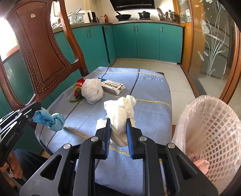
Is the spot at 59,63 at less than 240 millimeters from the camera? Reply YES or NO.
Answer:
NO
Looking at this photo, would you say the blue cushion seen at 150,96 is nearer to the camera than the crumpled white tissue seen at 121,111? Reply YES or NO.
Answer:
NO
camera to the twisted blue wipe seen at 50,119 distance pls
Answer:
Roughly 147 millimeters.
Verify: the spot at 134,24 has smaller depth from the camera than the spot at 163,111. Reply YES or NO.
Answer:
NO
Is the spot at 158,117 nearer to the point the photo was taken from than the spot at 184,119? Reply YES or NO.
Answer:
NO
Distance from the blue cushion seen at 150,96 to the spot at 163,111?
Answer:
Around 68 millimeters, point to point.
